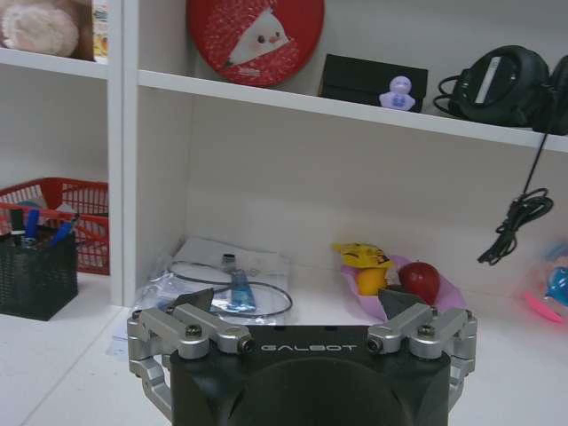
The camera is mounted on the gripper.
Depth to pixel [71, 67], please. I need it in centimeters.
42.3

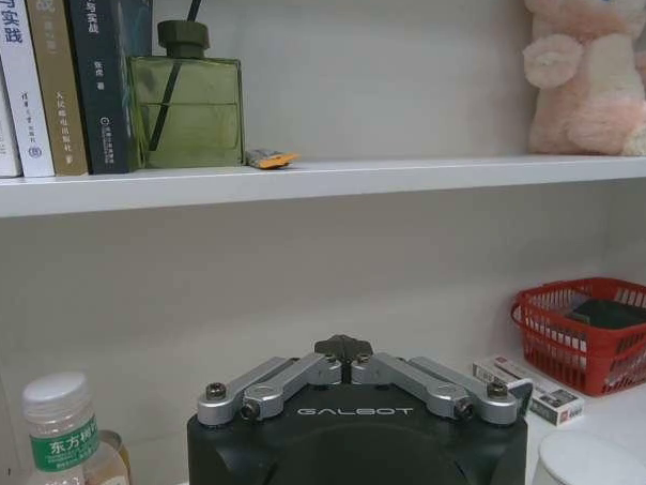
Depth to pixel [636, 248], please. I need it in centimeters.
74.2

